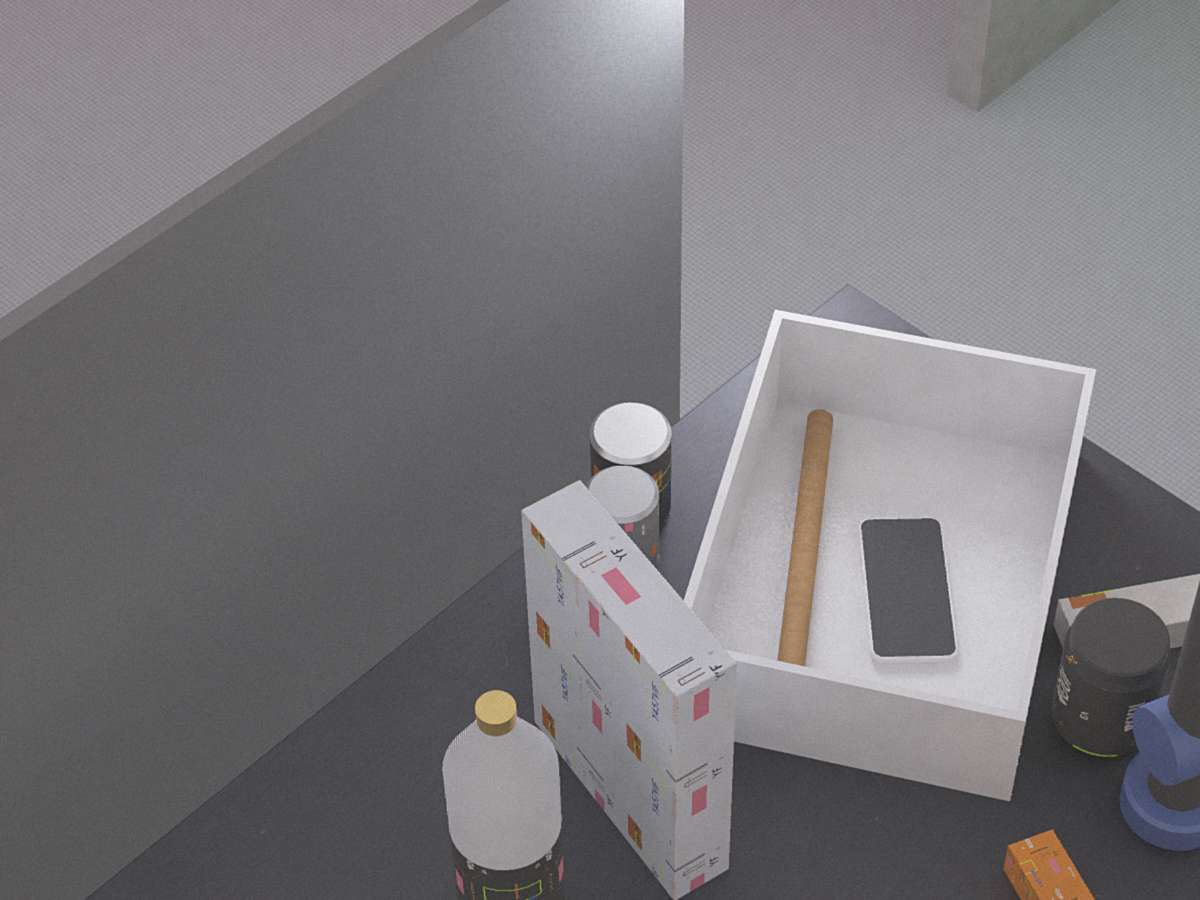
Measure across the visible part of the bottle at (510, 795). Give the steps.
True size ≈ 8.5 cm
Edges: (446, 799), (559, 793)
Size in the image = √((559 − 446)² + (799 − 793)²) = 113 px
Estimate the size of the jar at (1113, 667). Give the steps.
True size ≈ 14.0 cm
Edges: (1096, 754), (1128, 599)
Size in the image = √((1128 − 1096)² + (754 − 599)²) = 158 px
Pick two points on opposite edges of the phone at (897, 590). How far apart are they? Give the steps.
True size ≈ 7.6 cm
Edges: (865, 594), (949, 586)
Size in the image = √((949 − 865)² + (594 − 586)²) = 84 px
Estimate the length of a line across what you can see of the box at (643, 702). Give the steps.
True size ≈ 27.1 cm
Edges: (524, 549), (730, 814)
Size in the image = √((730 − 524)² + (814 − 549)²) = 336 px
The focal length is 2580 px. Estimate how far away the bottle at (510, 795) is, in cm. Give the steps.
Depth = focal length × true size ÷ size in the image = 2580 × 8.5 ÷ 113 = 194.1 cm
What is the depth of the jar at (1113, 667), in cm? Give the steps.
Depth = focal length × true size ÷ size in the image = 2580 × 14.0 ÷ 158 = 228.6 cm
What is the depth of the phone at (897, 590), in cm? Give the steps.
Depth = focal length × true size ÷ size in the image = 2580 × 7.6 ÷ 84 = 233.4 cm
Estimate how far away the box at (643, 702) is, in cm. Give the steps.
Depth = focal length × true size ÷ size in the image = 2580 × 27.1 ÷ 336 = 208.1 cm
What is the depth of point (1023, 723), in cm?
211.2
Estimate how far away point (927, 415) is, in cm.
245.3
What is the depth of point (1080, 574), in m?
2.356
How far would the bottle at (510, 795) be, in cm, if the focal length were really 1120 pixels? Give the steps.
Depth = focal length × true size ÷ size in the image = 1120 × 8.5 ÷ 113 = 84.2 cm
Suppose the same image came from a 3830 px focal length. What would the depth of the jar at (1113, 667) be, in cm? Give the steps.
Depth = focal length × true size ÷ size in the image = 3830 × 14.0 ÷ 158 = 339.4 cm
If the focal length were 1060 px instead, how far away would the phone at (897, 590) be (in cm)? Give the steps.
Depth = focal length × true size ÷ size in the image = 1060 × 7.6 ÷ 84 = 95.9 cm
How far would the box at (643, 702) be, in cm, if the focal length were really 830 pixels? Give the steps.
Depth = focal length × true size ÷ size in the image = 830 × 27.1 ÷ 336 = 66.9 cm
